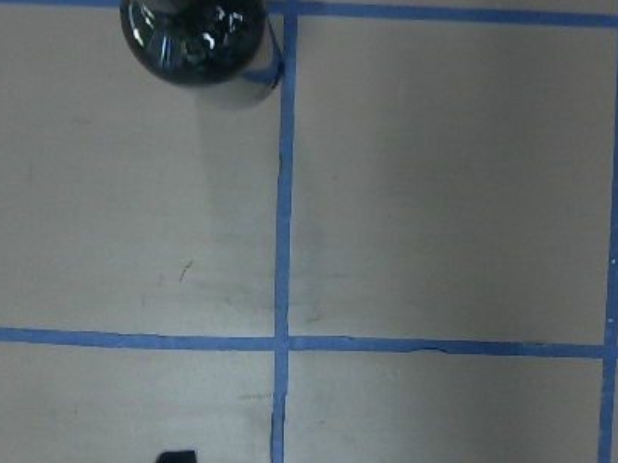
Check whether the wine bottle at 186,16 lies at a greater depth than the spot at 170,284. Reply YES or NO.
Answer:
NO
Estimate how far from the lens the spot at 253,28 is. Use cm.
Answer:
The spot at 253,28 sits about 35.0 cm away.
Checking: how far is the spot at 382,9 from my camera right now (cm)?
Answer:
It's about 50.1 cm away.
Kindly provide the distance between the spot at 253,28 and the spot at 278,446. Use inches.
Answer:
My estimate is 12.3 in.
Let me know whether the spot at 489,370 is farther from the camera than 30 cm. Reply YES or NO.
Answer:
YES
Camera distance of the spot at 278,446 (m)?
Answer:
Roughly 0.528 m from the viewpoint.
